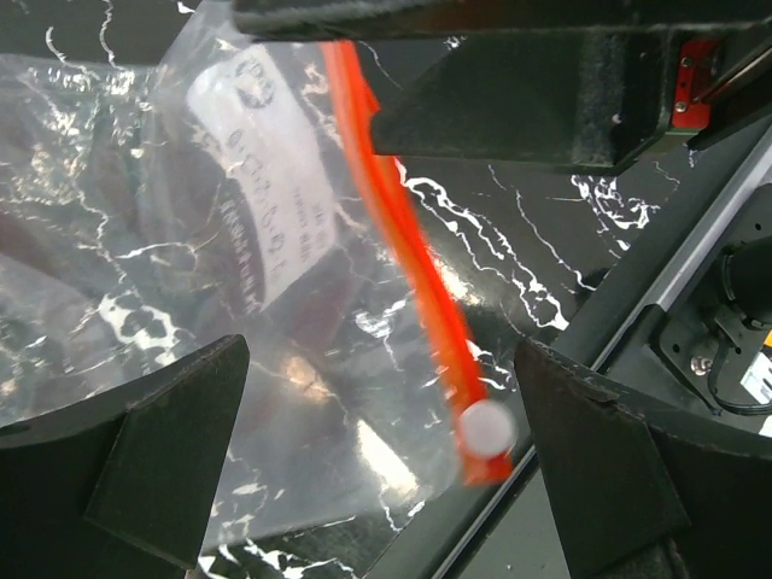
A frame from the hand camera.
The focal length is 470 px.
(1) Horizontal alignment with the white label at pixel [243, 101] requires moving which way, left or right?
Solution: Left, judging by the image.
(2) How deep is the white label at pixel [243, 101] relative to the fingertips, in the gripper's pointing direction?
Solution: 19.4 centimetres along the approach axis.
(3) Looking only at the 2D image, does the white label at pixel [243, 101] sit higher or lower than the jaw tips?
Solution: In the 2D image, the white label at pixel [243, 101] appears higher than the jaw tips.
